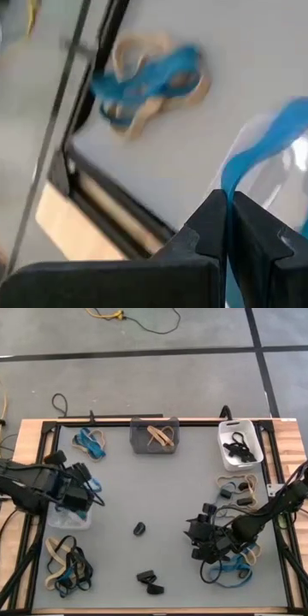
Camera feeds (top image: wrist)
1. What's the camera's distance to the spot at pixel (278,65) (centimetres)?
It's roughly 25.9cm from the lens.
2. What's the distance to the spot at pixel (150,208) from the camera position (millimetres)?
It's 358mm away.
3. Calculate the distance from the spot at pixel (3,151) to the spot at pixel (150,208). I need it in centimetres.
Approximately 184.8cm.
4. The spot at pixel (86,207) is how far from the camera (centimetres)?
Estimated at 41.1cm.
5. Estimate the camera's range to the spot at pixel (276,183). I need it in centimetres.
26.1cm from the camera.
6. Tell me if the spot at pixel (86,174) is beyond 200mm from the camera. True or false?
true
